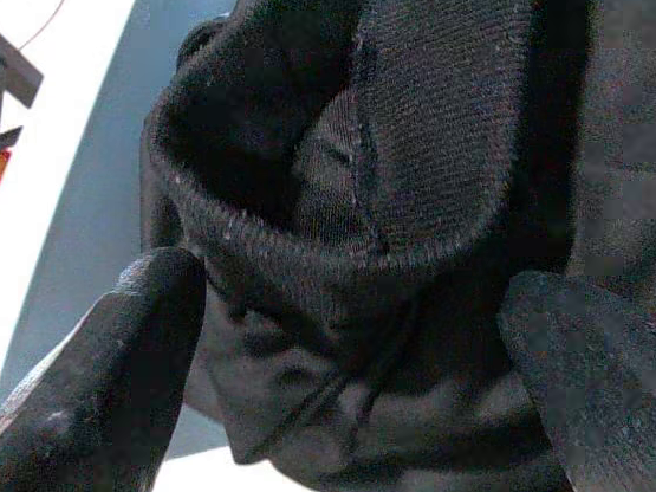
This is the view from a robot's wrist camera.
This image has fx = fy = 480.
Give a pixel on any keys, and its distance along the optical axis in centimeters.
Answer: no keys in this image
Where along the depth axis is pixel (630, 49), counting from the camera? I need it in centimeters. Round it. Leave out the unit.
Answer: 11
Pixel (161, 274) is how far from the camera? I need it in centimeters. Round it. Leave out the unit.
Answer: 8
